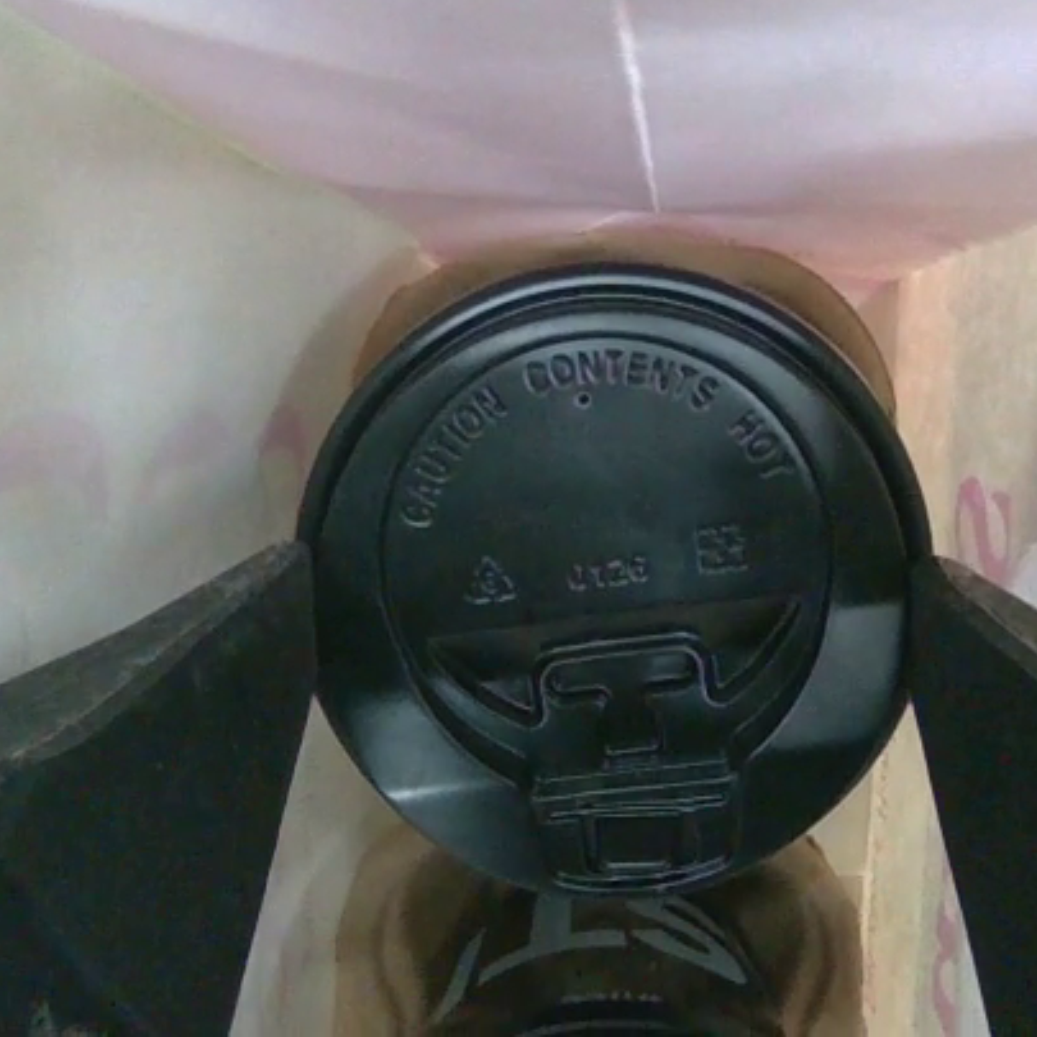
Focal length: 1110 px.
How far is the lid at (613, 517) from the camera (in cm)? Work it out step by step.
True size ≈ 8.0 cm
Edge pixels: (613, 265), (613, 892)
Size in the image = 892 - 265 = 627 px
Depth = focal length · true size / size in the image = 1110 · 8.0 / 627 = 14.2 cm
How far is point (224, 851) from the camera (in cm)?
11.4
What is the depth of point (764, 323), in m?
0.135
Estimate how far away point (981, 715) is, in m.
0.115
